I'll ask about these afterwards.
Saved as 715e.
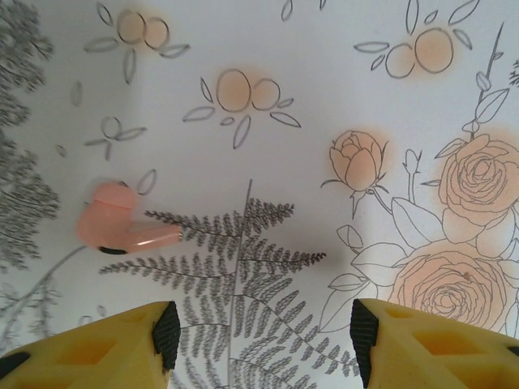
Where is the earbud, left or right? Left.
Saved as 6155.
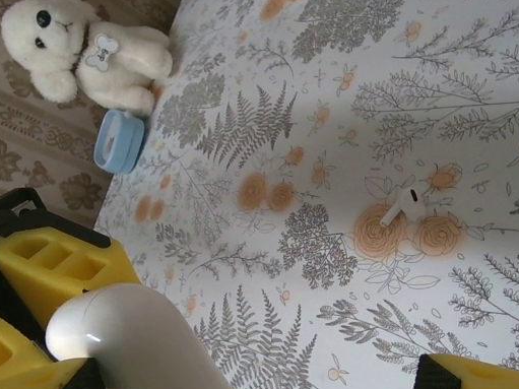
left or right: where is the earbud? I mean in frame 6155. Right.
